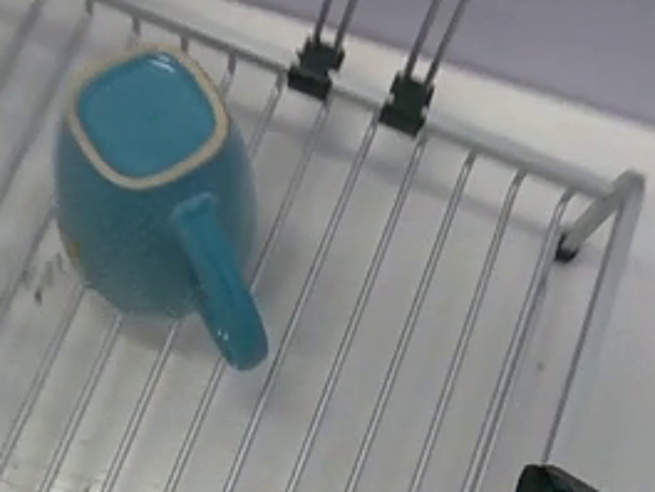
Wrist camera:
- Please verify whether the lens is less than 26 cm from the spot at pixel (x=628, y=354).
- No
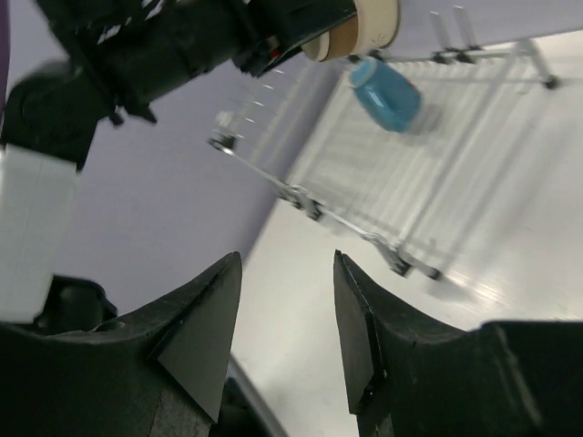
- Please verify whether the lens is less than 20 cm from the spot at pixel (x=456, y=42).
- No
